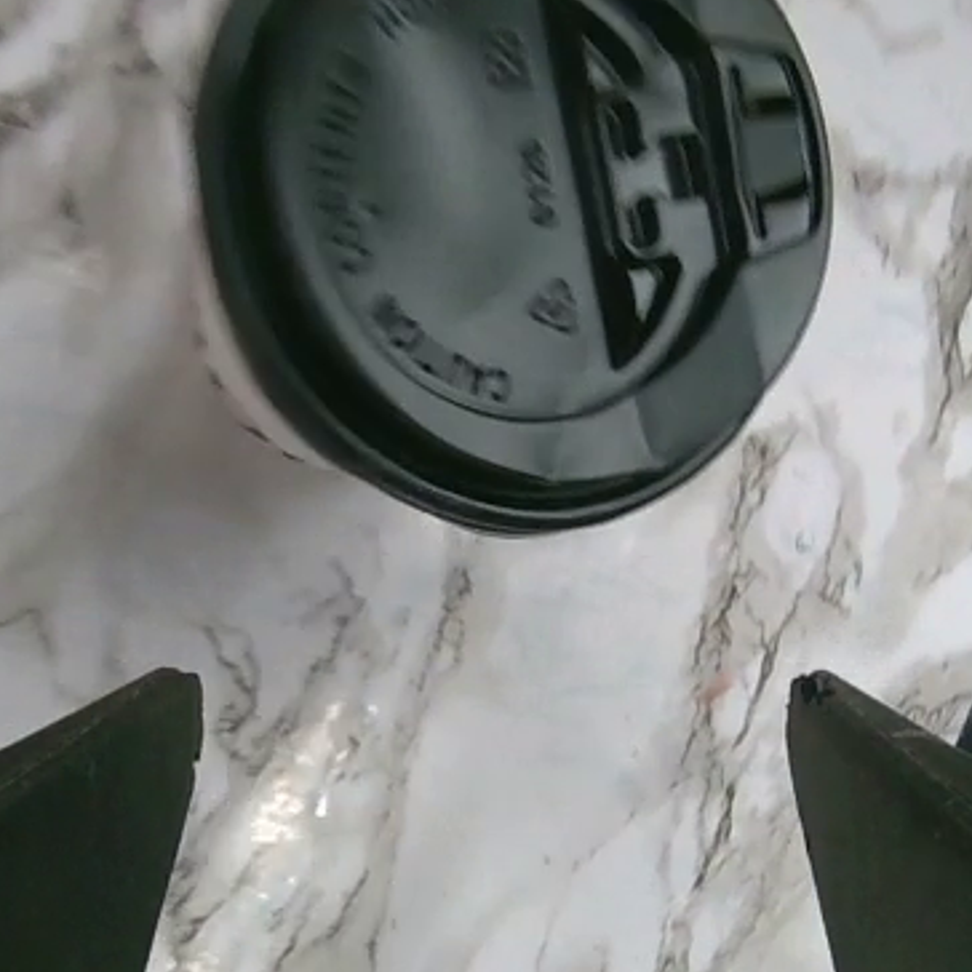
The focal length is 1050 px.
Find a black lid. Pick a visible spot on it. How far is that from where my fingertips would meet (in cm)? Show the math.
Where the fingertips would meet: pixel (490, 700), depth: about 14.9 cm
Black lid: pixel (514, 166), depth: about 13.0 cm
Forward = object depth - fingertip depth = 13.0 - 14.9 = -1.9 cm
Right of the fingertips: about 0.4 cm
Down from the fingertips: about -6.9 cm
Total distance = sqrt(forward^2 + right^2 + down^2) = sqrt((-1.9)^2 + 0.4^2 + (-6.9)^2) = 7.2 cm
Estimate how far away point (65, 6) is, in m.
0.213
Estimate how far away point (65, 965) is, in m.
0.107
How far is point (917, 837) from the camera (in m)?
0.100
